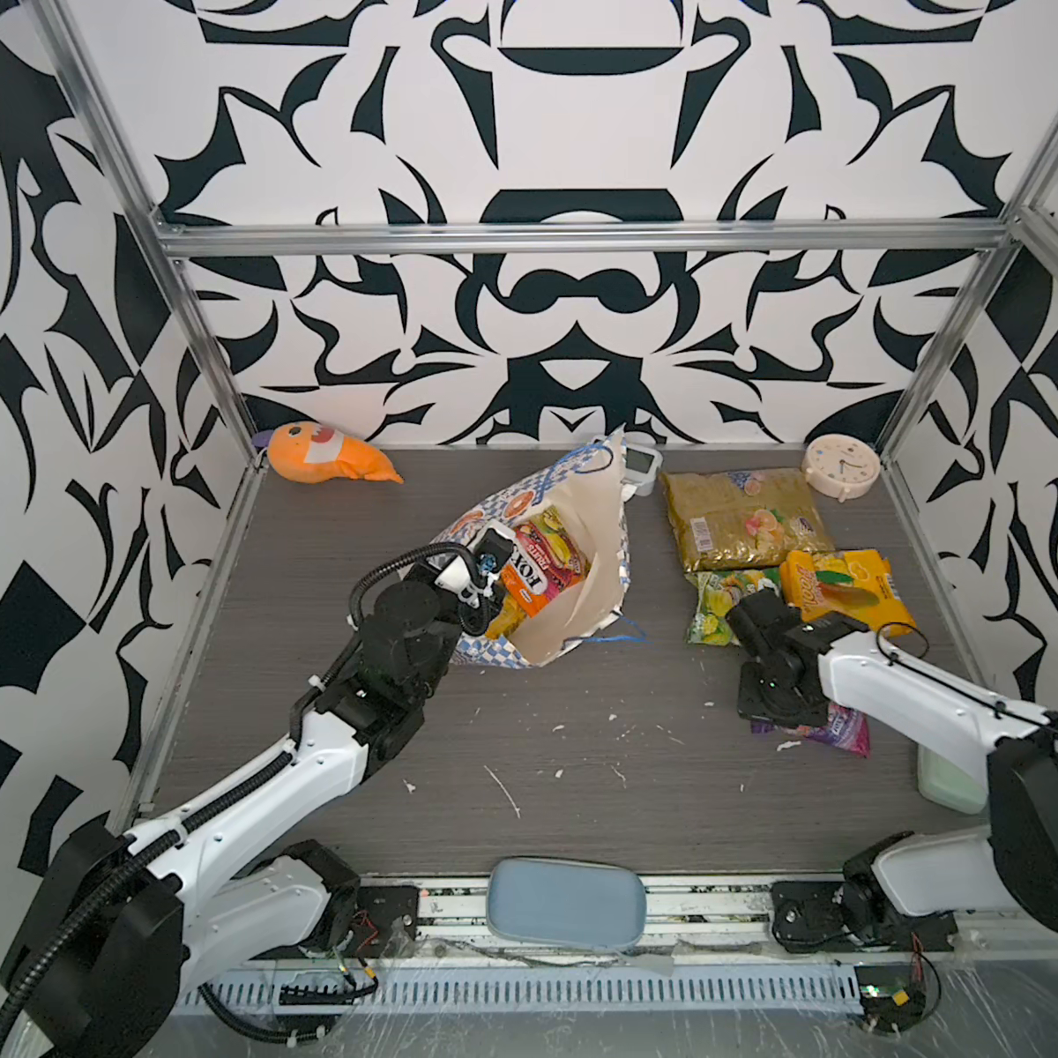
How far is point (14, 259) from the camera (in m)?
0.72
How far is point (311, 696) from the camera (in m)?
0.61
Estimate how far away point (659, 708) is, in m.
0.93
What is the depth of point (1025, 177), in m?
0.90
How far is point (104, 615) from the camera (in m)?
0.87
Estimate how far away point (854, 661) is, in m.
0.59
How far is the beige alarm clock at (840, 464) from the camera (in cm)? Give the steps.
Real size ≈ 13.1 cm
Edge pixels: (814, 438), (867, 491)
Size in the image = sqrt((867 - 814)^2 + (491 - 438)^2) = 75 px
Focal length ≈ 670 px
Depth = focal length * real size / size in the image = 670 * 13.1 / 75 = 117.0 cm
